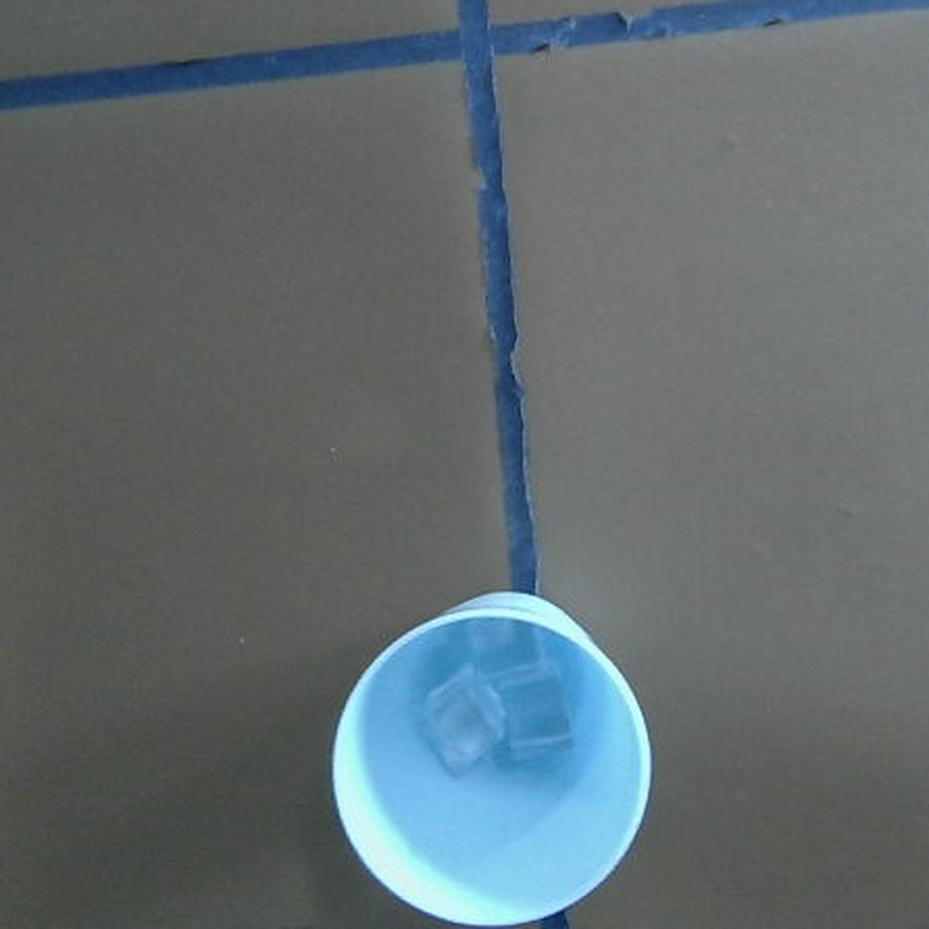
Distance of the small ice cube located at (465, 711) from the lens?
Somewhere near 32.2 cm.
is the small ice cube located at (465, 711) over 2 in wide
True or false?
False.
